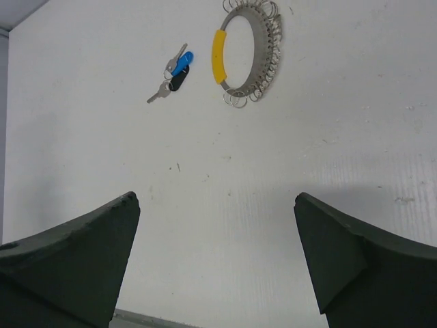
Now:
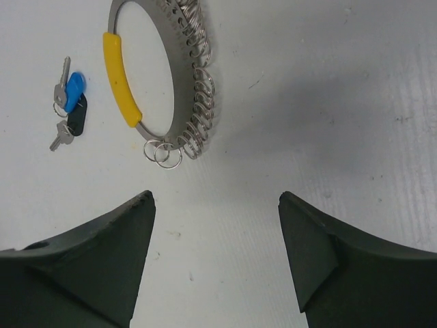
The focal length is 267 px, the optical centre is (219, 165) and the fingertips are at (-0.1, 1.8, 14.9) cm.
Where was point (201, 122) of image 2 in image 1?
[265, 80]
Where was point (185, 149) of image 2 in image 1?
[250, 97]
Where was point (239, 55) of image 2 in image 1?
[297, 44]
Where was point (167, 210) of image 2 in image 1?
[227, 139]
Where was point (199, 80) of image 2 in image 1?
[270, 56]
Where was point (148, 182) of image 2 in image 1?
[219, 118]
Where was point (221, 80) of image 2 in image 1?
[283, 56]
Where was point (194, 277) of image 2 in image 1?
[231, 192]
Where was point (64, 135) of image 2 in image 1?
[163, 91]
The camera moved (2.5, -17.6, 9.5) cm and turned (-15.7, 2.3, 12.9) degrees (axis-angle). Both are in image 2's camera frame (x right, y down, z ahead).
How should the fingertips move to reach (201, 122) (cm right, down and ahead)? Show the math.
In image 1: (265, 80)
Lens distortion: small
With the camera's turn undone = (265, 80) rotated by (15.7, -2.3, -12.9) degrees = (228, -18)
Shift in y = -18 - 122 = -140 px
Pixels from centre = -18 - 165 = -183 px
Depth = (focal length × move down - pixels from centre × move ahead) / shift = (267 × (-17.6) - (-183) × 9.5) / (-140) = (-4699.2 - (-1738.5)) / (-140) = -2960.7 / (-140) = 21.1 cm
Right of the camera = (x - centre x) × depth / focal length = (201 - 219) × 21.1 / 267 = -1.4 cm
Down from the camera = (y - centre y) × depth / focal length = (122 - 165) × 21.1 / 267 = -3.4 cm
From the fingertips = (right, down, depth) - fingertips = (-1.4, -3.4, 21.1) - (-0.1, 1.8, 14.9) = (-1.3, -5.2, 6.2) cm
Between the fingers? no
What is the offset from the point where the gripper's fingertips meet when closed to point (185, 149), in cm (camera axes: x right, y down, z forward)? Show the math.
In image 1: (250, 97)
Lens distortion: small
With the camera's turn undone = (250, 97) rotated by (15.7, -2.3, -12.9) degrees = (216, 7)
Shift in y = 7 - 149 = -142 px
Pixels from centre = 7 - 165 = -158 px
Depth = (focal length × move down - pixels from centre × move ahead) / shift = (267 × (-17.6) - (-158) × 9.5) / (-142) = (-4699.2 - (-1501)) / (-142) = -3198.2 / (-142) = 22.5 cm
Right of the camera = (x - centre x) × depth / focal length = (185 - 219) × 22.5 / 267 = -2.9 cm
Down from the camera = (y - centre y) × depth / focal length = (149 - 165) × 22.5 / 267 = -1.3 cm
From the fingertips = (right, down, depth) - fingertips = (-2.9, -1.3, 22.5) - (-0.1, 1.8, 14.9) = (-2.8, -3.1, 7.6) cm
Between the fingers? no
